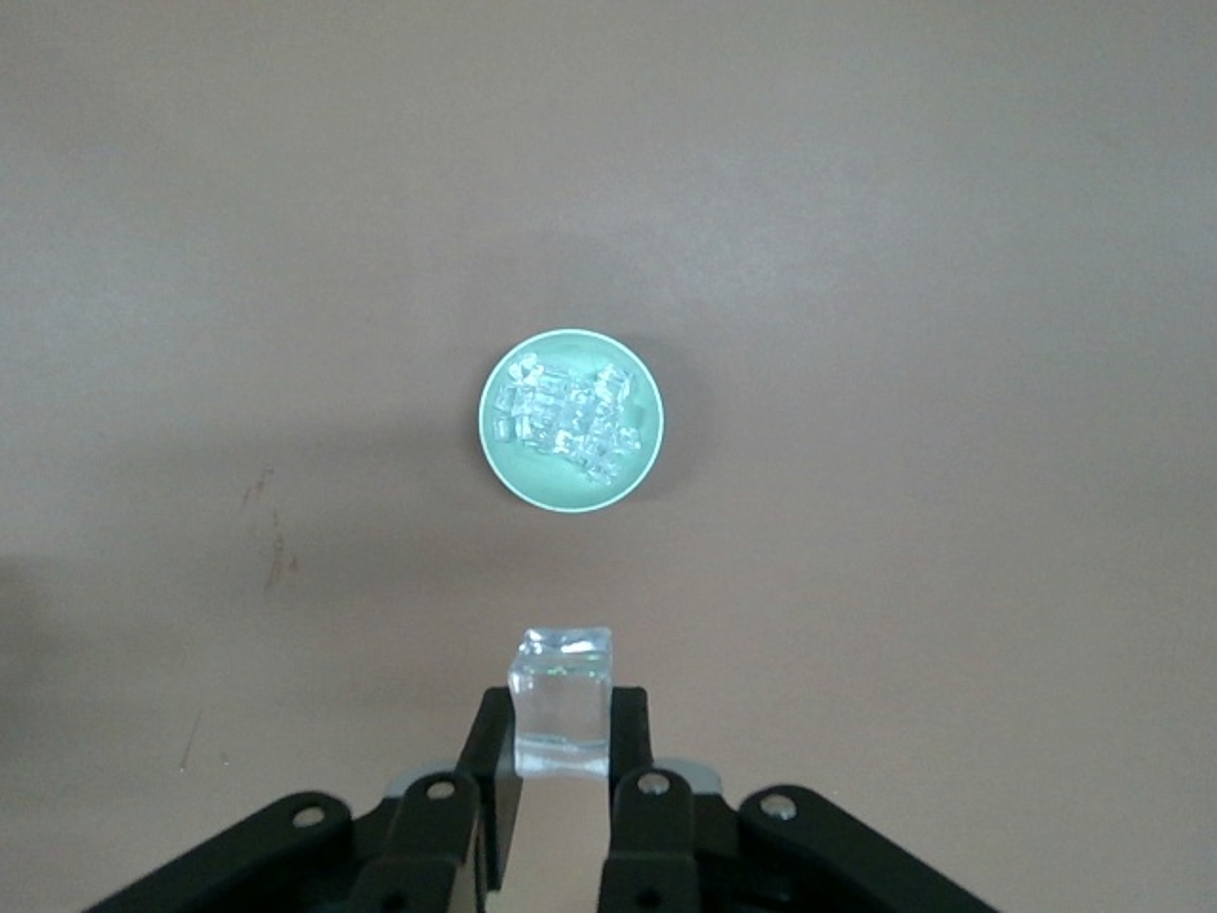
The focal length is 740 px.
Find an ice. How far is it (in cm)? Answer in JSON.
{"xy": [560, 676], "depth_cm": 15.6}
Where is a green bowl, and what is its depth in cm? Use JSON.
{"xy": [546, 480], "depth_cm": 56.8}
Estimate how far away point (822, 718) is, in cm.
63.6
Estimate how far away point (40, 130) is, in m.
0.543
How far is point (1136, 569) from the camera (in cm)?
61.6
